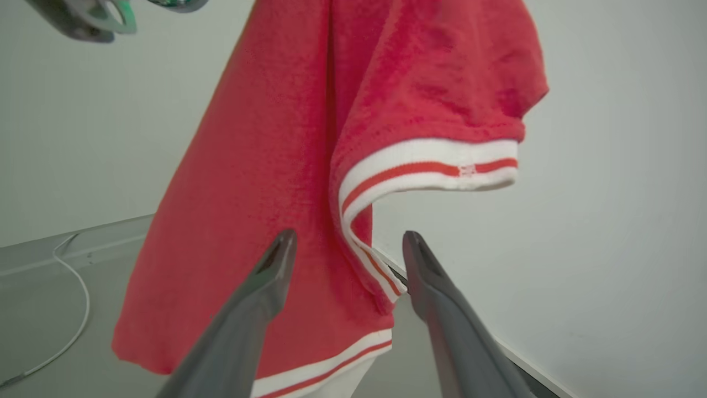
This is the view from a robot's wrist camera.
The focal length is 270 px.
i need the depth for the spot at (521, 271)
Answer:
597 millimetres
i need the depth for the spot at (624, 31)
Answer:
394 millimetres
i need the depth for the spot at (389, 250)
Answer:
859 millimetres
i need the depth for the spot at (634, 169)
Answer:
429 millimetres
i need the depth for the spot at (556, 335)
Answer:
574 millimetres
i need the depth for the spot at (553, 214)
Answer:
529 millimetres
